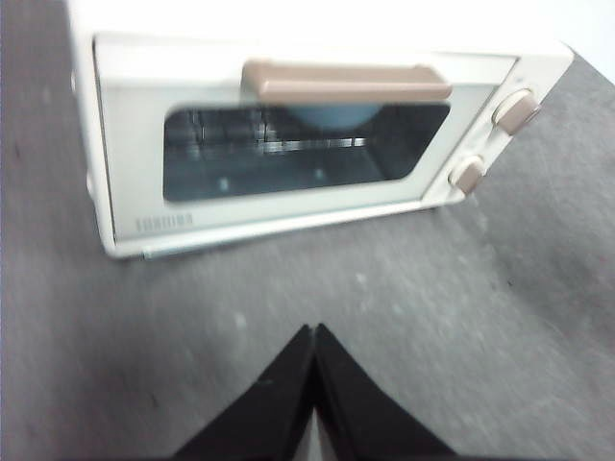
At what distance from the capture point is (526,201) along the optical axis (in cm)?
57.6

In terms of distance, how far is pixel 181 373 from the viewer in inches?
12.56

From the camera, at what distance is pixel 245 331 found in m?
0.35

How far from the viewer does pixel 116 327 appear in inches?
12.86

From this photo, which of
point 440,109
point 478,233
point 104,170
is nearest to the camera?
point 104,170

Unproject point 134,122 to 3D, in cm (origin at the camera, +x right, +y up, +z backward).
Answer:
(-10.3, 6.2, -25.0)

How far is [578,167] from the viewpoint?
2.196 feet

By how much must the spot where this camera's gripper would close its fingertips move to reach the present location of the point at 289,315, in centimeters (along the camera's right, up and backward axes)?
(-2.2, -4.3, -25.0)

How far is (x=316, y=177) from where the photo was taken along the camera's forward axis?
1.199 ft

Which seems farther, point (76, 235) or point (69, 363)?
point (76, 235)

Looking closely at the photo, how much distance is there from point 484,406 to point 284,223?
0.759ft

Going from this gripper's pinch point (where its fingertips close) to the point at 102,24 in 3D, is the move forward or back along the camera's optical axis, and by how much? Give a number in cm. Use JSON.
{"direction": "forward", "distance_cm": 8.2}

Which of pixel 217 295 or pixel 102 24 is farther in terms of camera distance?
pixel 217 295

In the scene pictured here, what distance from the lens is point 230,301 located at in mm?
366

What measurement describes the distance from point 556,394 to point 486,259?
0.15 metres

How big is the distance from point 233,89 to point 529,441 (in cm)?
35.5

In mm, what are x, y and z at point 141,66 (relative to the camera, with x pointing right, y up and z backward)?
(-88, 84, -225)

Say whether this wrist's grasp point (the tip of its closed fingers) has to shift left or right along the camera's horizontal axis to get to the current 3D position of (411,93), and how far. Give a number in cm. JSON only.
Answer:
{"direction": "right", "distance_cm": 6.1}

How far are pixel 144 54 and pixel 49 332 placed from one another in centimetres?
21.3

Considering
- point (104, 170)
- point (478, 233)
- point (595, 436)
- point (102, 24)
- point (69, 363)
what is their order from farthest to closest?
point (478, 233) → point (595, 436) → point (69, 363) → point (104, 170) → point (102, 24)

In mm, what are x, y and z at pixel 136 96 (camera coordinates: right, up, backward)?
(-96, 73, -238)

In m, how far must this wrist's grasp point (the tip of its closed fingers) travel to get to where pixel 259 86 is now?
0.16

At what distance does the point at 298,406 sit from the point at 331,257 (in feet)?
1.10

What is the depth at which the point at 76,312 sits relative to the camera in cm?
32.6

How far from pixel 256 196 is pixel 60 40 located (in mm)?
364

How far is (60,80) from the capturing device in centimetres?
47.8

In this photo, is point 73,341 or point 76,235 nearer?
point 73,341
